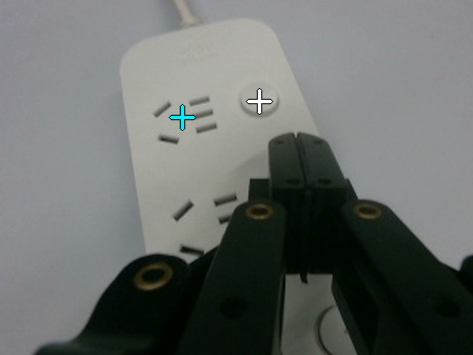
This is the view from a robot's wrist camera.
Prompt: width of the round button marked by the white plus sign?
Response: To fit around the round button marked by the white plus sign, the fingers should spread 15 mm.

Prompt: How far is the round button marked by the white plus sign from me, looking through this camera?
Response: The round button marked by the white plus sign lies at roughly 123 mm from the camera.

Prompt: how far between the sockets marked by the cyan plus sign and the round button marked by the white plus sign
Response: The vector from the sockets marked by the cyan plus sign to the round button marked by the white plus sign has a length of 30 mm.

